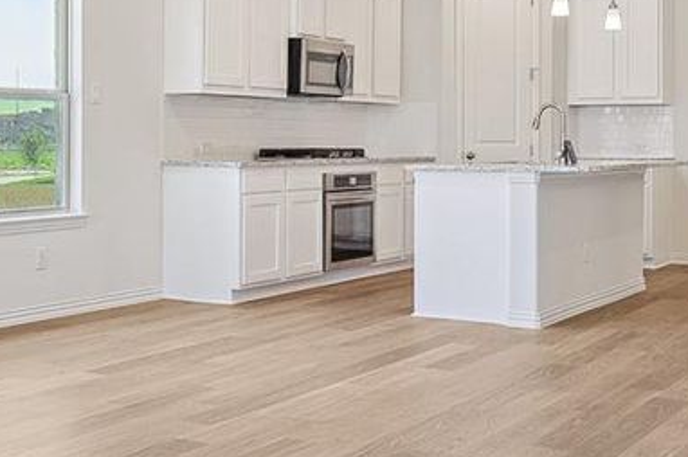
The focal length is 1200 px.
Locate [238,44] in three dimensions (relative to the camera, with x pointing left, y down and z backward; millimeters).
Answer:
(674, -1181, -7592)

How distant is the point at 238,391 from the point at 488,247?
2.22 meters

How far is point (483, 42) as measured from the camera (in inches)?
377

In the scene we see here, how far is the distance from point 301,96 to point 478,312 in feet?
7.54

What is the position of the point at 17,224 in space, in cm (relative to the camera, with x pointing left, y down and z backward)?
(178, -2, -644)

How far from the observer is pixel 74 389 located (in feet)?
16.0

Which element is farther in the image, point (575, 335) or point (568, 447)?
point (575, 335)

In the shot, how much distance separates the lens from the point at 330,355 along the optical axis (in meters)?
5.72

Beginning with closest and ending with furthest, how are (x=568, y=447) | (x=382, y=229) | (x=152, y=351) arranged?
(x=568, y=447) < (x=152, y=351) < (x=382, y=229)

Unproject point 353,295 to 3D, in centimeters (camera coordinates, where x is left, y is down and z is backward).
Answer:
(-6, 43, -781)

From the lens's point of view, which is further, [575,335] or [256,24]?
[256,24]

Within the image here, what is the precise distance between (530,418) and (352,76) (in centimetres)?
471

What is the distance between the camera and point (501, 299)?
6633 millimetres

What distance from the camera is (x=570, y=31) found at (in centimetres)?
992

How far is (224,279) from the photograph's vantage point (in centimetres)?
735

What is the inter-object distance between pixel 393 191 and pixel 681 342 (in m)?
3.27

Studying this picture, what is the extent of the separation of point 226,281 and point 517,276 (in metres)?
1.82

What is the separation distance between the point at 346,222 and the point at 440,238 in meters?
1.70

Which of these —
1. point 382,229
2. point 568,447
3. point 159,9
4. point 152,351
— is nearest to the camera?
point 568,447

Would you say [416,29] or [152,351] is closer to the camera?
[152,351]

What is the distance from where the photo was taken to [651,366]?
5580 millimetres

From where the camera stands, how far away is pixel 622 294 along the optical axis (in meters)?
7.75

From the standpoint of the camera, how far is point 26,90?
656 cm
